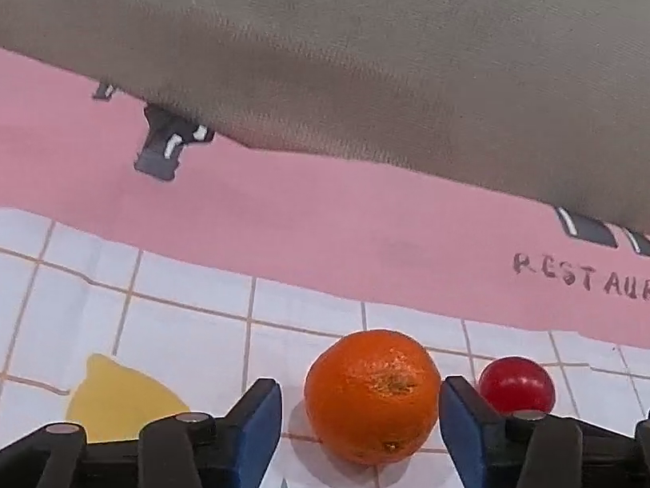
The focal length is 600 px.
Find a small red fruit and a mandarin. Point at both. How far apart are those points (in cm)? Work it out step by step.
Small red fruit: at (515, 385), depth: about 22.5 cm
Mandarin: at (372, 385), depth: about 18.1 cm
Gap across the image: about 5.8 cm
Depth gap = 22.5 - 18.1 = 4.4 cm
Straight-line distance = sqrt(gap across the image^2 + depth gap^2) = sqrt(5.8^2 + 4.4^2) = 7.3 cm
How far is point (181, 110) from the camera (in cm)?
33.3
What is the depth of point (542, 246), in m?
0.338
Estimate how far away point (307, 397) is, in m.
0.191
